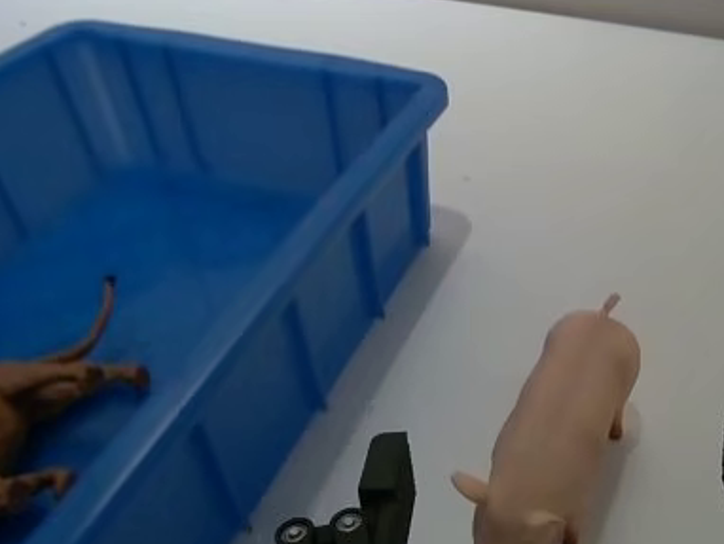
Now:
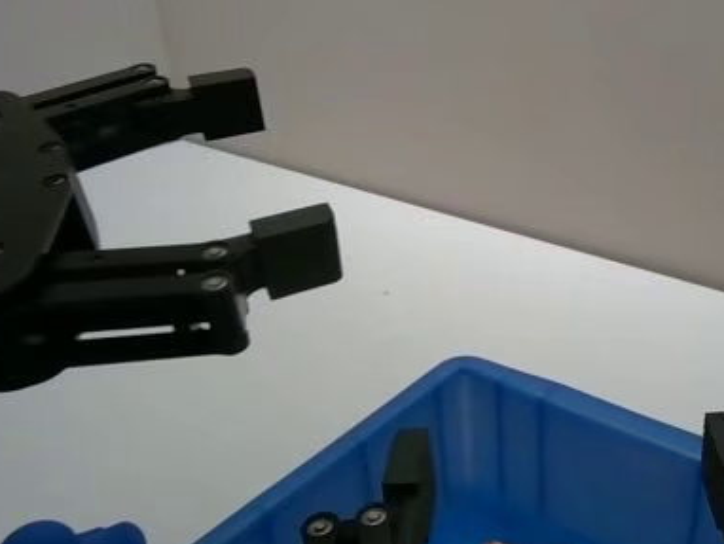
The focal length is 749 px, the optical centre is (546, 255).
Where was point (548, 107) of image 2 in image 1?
out of view
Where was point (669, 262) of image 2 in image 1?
out of view
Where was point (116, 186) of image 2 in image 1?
out of view
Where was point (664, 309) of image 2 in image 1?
[341, 11]
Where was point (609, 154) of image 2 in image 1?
out of view
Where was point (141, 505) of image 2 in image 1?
out of view
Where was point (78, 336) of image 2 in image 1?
out of view
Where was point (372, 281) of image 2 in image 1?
[7, 17]
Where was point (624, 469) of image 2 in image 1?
[263, 103]
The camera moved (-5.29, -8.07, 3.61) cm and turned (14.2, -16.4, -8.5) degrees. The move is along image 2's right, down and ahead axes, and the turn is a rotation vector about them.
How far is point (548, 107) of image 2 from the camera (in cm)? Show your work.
Same point in image 1: out of view, so can't triangulate
Depth by eye ≈ 57.0 cm
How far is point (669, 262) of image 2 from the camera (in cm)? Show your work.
Same point in image 1: out of view, so can't triangulate
Depth by eye ≈ 57.0 cm
